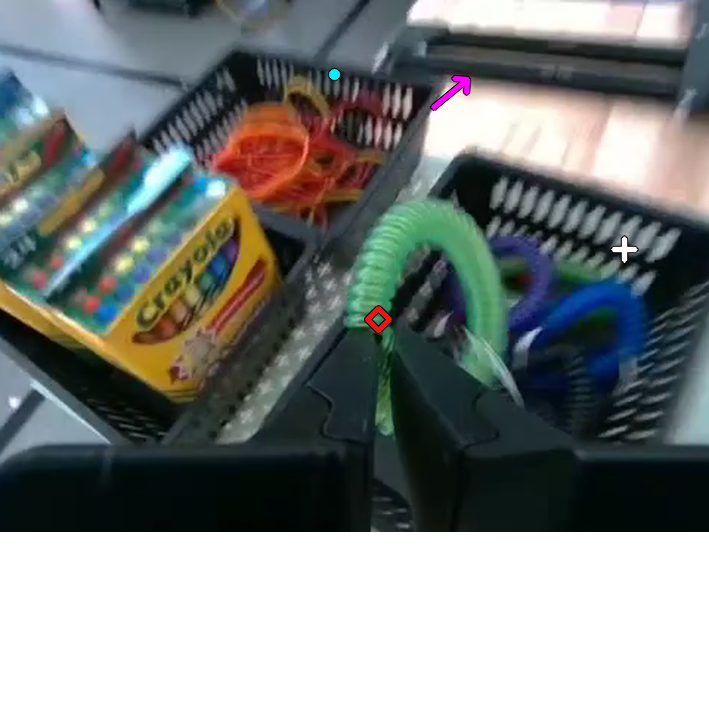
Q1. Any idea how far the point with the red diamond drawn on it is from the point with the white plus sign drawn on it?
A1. About 0.149 m, straight-line.

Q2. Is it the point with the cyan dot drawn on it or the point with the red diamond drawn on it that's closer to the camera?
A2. The point with the red diamond drawn on it is nearer the lens.

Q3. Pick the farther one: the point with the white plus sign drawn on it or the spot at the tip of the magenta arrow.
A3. The spot at the tip of the magenta arrow sits farther back.

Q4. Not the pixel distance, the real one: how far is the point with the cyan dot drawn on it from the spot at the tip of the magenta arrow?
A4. Best guess: 0.342 m.

